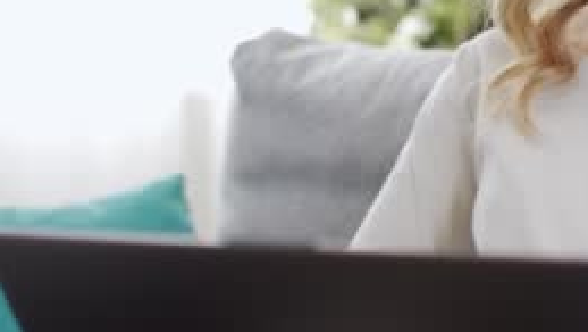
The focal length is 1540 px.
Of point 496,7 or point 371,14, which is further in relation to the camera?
point 371,14

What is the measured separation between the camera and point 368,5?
3637mm

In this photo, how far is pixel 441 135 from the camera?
1.63 metres

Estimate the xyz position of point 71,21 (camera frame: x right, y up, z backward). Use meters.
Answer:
(-0.45, 0.29, -3.13)

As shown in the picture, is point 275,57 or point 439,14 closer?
point 275,57

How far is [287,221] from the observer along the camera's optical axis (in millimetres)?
2255

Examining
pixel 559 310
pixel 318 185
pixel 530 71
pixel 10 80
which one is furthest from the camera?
pixel 10 80

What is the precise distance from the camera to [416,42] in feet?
11.5

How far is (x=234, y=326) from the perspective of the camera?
0.96 metres

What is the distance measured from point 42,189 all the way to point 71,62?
26 cm

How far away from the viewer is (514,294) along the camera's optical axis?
0.85 meters

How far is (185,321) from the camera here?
99 centimetres

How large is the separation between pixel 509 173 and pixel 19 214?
101 cm

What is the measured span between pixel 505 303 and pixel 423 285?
50 mm

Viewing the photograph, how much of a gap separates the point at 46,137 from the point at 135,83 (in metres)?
0.23

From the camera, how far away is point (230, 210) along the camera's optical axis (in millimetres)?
2380

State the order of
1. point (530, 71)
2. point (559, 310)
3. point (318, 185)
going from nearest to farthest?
point (559, 310), point (530, 71), point (318, 185)

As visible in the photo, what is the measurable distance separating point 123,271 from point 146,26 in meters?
2.28

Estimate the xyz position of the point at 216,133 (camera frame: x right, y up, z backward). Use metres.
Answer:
(-0.17, 0.07, -3.37)

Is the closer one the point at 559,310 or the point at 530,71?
the point at 559,310

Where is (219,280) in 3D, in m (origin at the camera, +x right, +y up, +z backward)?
(-0.05, -0.07, -0.95)

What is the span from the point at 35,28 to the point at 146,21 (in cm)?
26

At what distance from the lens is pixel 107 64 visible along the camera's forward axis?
3.20 m
